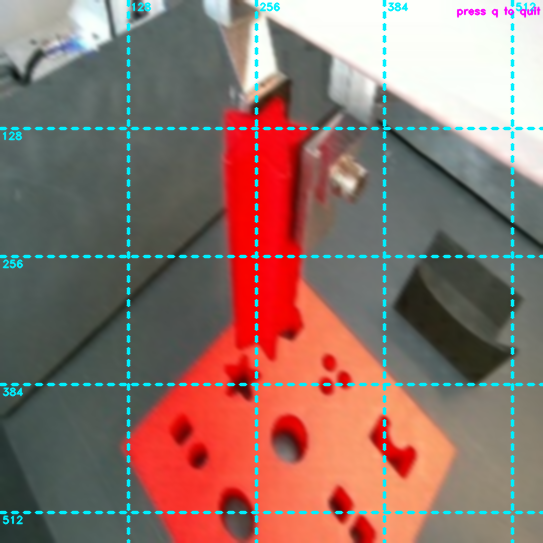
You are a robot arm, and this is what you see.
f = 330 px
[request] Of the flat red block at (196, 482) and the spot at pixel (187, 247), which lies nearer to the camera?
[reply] the flat red block at (196, 482)
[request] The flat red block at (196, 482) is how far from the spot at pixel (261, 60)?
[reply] ~0.274 m
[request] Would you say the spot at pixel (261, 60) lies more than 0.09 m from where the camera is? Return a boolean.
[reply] true
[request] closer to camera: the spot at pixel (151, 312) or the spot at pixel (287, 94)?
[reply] the spot at pixel (287, 94)
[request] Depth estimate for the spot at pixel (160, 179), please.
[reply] ~0.434 m
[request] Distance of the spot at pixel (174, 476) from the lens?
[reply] ~0.302 m
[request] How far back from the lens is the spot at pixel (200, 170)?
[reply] ~0.466 m
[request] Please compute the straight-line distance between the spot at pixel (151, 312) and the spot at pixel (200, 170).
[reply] ~0.161 m
